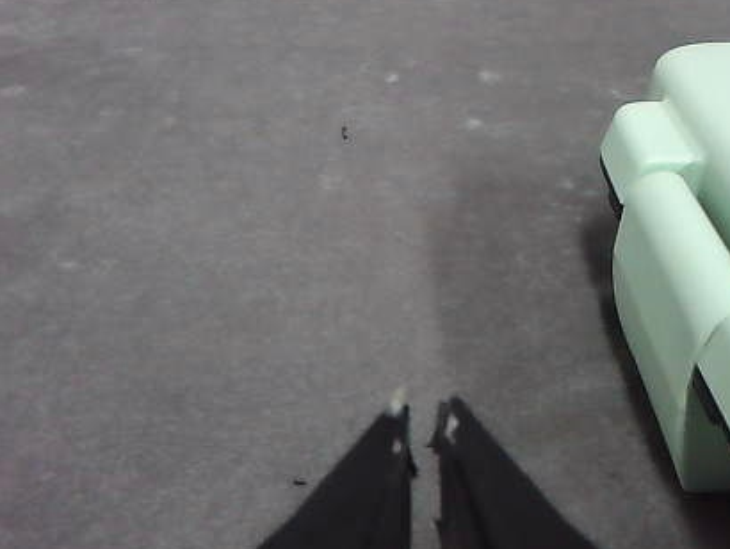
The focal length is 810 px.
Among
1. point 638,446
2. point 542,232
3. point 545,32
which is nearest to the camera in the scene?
point 638,446

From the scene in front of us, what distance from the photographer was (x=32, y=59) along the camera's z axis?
560mm

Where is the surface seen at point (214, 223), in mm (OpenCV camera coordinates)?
(-70, -24, 385)

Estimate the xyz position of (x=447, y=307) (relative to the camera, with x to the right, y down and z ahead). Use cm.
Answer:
(3.4, 1.3, 32.8)

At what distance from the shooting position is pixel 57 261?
0.365 metres

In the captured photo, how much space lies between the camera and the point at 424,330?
12.50 inches

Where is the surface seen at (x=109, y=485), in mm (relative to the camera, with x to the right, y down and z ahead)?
(-80, 66, 265)

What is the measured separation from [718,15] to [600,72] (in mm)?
159

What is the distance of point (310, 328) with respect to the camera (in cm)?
32.1

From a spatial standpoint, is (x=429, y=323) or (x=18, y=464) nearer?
(x=18, y=464)

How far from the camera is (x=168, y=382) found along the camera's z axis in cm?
30.1

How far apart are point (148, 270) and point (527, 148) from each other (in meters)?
0.209

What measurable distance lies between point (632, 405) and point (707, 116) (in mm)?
104

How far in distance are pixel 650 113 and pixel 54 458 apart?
23.8 centimetres

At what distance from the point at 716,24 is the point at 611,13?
0.078 meters

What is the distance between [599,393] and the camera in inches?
11.26

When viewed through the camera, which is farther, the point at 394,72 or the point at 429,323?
the point at 394,72

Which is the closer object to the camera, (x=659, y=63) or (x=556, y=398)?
(x=556, y=398)

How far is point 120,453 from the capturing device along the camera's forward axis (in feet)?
0.904

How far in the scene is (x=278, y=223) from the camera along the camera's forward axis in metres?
0.383

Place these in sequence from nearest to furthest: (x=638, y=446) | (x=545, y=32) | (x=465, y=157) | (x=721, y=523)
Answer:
1. (x=721, y=523)
2. (x=638, y=446)
3. (x=465, y=157)
4. (x=545, y=32)

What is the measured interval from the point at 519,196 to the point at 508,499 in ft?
1.045

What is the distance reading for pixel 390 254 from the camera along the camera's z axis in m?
0.360
